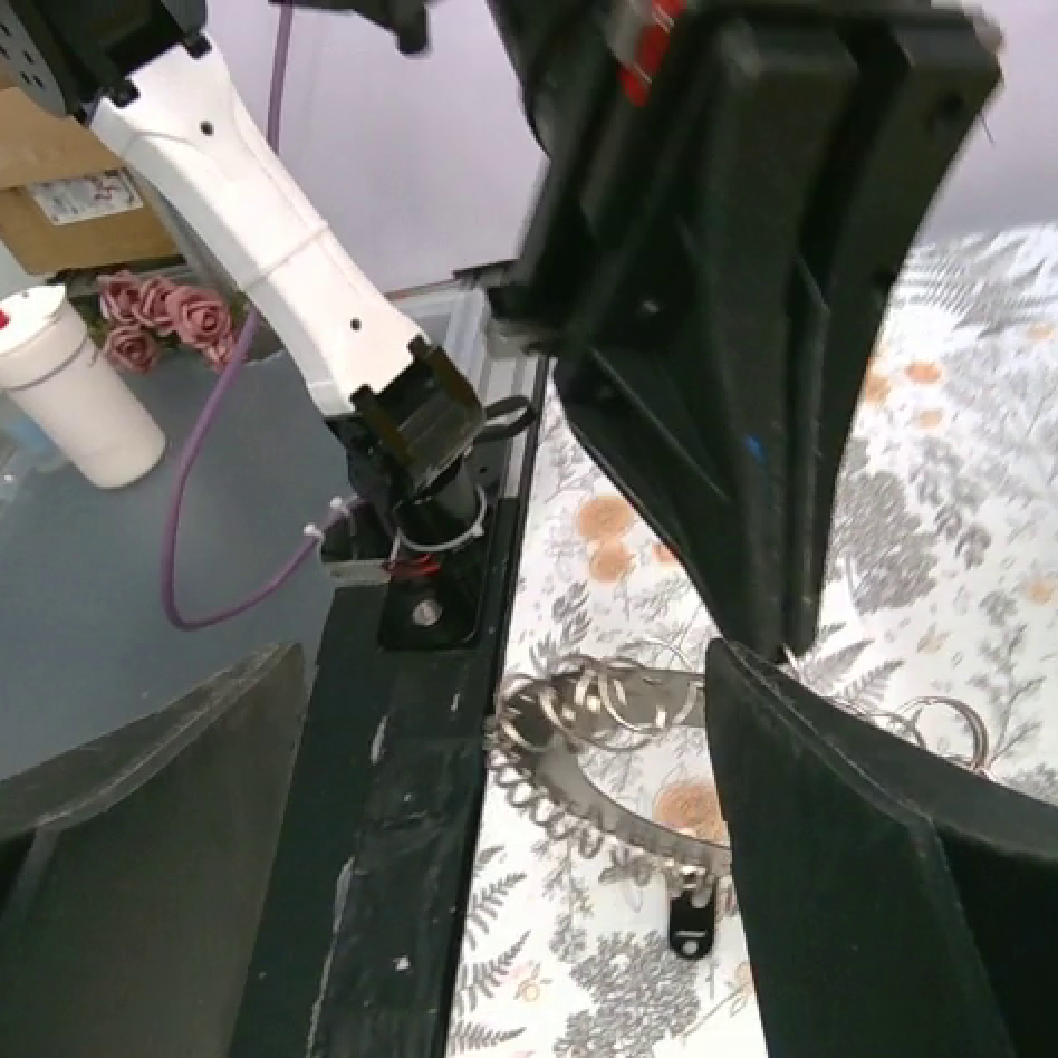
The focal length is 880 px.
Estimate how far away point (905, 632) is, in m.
0.48
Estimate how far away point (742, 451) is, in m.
0.17
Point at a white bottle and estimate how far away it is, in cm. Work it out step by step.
Pixel: (30, 344)
Edge pixels: (0, 301), (125, 483)
Apparent size = sqrt((125 - 0)**2 + (483 - 301)**2) = 221 px
Real size ~ 17.3 cm
Depth = focal length * real size / apparent size = 880 * 17.3 / 221 = 68.9 cm
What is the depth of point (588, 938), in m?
0.42
